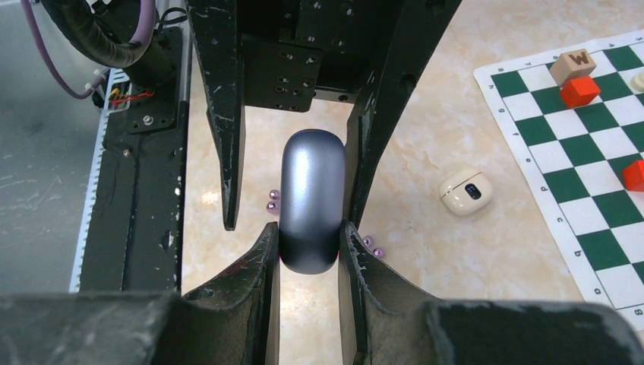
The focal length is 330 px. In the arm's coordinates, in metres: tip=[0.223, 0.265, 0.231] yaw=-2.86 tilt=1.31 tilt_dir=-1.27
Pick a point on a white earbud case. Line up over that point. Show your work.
White earbud case: at (465, 190)
Going straight down, the gripper lands at: (313, 230)
Gap right in the image: about 0.143 m
Gap up in the image: about 0.099 m
Image right, in the arm's axes = (cos(yaw), sin(yaw)) = (cos(-2.86), sin(-2.86)) = (-0.961, -0.278)
Image up, in the arm's axes = (-sin(yaw), cos(yaw)) = (0.278, -0.961)
Move = gap right * image right + gap up * image up = 0.143 * (-0.961, -0.278) + 0.099 * (0.278, -0.961) = (-0.110, -0.135) m
Target = tip + move = (0.223, 0.265) + (-0.110, -0.135) = (0.113, 0.130) m
Distance to move = sqrt((-0.110)^2 + (-0.135)^2) = 0.174 m
Lined up to begin with (within 0.02 m)? 0.174 >= 0.02, so no
